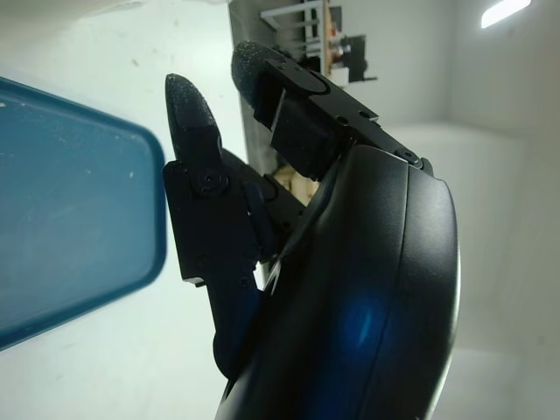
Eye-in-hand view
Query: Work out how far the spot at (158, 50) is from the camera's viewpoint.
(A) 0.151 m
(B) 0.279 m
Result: B
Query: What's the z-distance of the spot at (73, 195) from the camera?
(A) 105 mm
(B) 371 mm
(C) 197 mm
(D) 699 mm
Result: C
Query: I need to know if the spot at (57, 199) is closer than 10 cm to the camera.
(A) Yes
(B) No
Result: B
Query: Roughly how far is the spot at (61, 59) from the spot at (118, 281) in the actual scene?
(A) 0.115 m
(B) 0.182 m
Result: B
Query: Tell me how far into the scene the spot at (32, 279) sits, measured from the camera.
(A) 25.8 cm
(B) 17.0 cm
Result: B
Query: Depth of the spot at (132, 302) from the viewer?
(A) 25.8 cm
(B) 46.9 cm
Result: A
